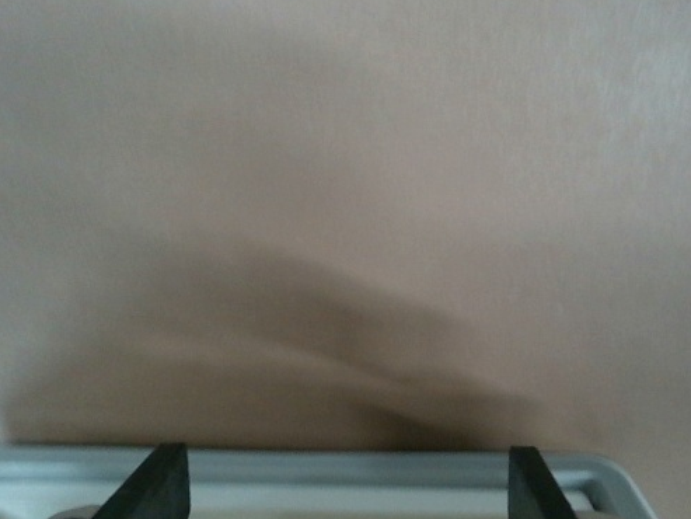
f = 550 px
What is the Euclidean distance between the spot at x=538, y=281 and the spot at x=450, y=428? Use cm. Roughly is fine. 7 centimeters.
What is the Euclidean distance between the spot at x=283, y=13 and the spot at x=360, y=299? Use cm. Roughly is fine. 10 centimeters.
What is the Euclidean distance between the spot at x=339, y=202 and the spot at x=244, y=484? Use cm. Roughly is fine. 11 centimeters.
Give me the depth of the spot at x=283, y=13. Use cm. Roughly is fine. 17 centimeters.
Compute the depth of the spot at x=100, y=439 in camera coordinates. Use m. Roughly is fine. 0.24 meters.
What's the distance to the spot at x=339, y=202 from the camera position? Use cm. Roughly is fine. 19 centimeters.
